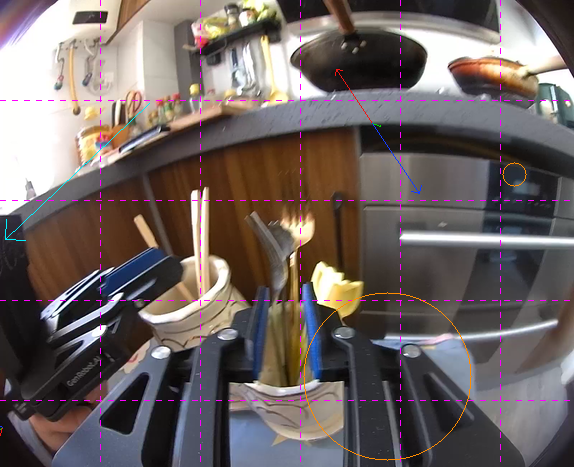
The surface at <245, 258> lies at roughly 0.44 m from the camera.
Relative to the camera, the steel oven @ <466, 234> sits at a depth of 0.23 m.
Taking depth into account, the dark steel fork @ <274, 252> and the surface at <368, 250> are 0.22 m apart.
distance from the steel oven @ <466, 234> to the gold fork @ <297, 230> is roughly 0.24 m
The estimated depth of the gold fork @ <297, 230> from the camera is 0.17 m.
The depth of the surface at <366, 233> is 0.32 m.
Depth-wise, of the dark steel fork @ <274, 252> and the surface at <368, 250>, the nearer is the dark steel fork @ <274, 252>.
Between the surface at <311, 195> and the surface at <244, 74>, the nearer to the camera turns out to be the surface at <311, 195>.
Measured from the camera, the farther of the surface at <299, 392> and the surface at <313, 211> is the surface at <313, 211>.
